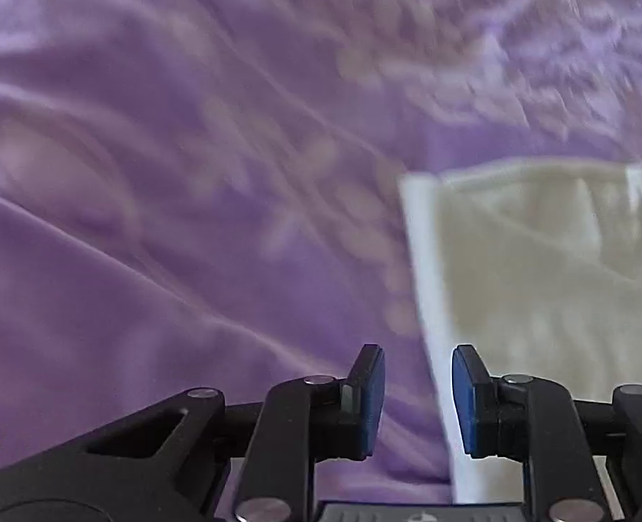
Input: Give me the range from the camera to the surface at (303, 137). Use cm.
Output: 27.3 cm.
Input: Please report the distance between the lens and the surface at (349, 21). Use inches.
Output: 12.8 in.
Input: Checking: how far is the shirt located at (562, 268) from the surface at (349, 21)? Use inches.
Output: 8.1 in.
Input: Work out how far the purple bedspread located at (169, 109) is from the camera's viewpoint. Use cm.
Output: 23.6 cm.
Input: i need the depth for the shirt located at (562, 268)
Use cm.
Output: 26.7 cm.
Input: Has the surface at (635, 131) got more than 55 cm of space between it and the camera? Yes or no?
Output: No.
